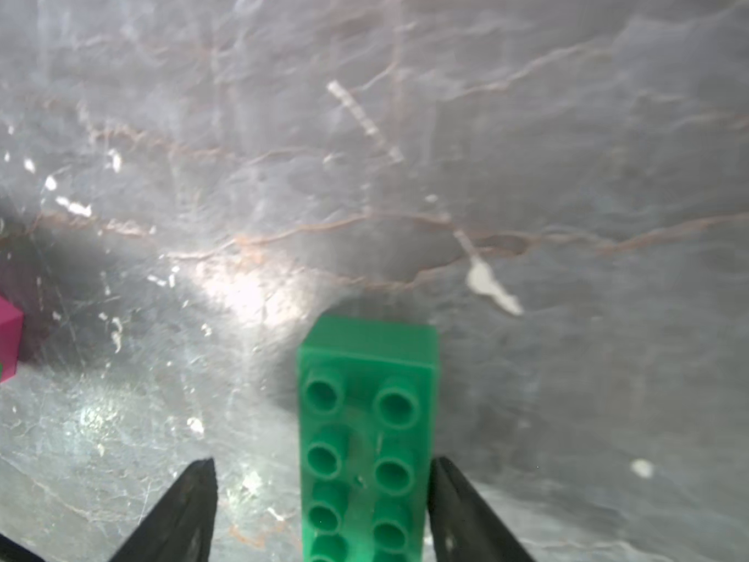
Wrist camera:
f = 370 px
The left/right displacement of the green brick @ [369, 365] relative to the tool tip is 1 cm to the right.
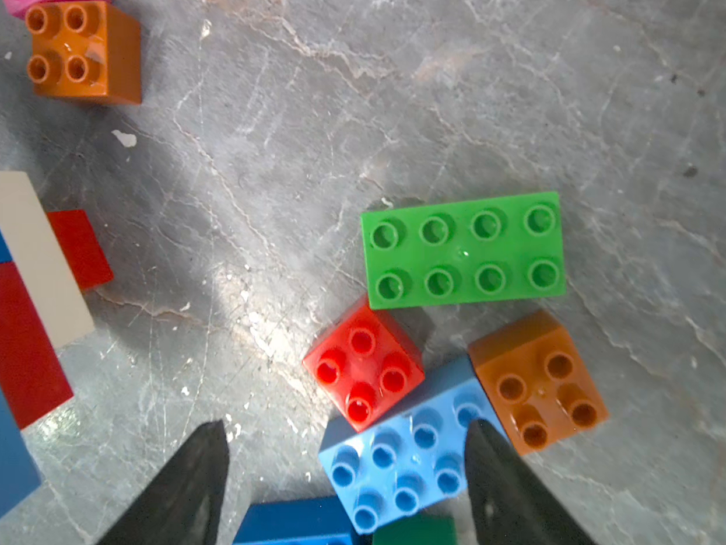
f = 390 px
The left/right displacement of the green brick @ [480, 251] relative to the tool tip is 4 cm to the right.
